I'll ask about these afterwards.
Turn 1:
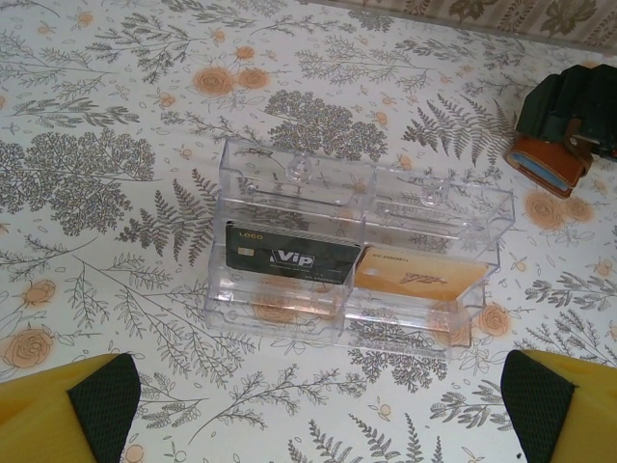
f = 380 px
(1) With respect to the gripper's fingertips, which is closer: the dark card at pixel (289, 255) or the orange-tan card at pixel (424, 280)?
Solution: The dark card
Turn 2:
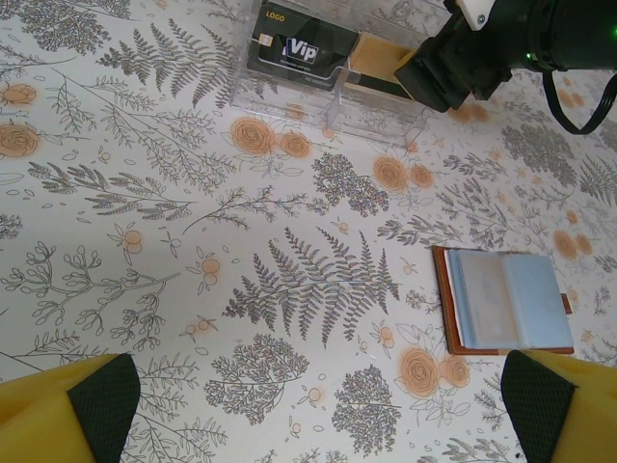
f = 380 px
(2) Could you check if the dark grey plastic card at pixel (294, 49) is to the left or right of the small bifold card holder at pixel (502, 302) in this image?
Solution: Left
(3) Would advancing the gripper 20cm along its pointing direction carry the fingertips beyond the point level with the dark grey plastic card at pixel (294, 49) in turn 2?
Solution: No
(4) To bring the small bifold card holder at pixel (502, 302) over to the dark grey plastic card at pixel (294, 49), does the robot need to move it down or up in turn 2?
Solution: Up
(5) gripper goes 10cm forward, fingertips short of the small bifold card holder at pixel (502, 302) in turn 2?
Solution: Yes
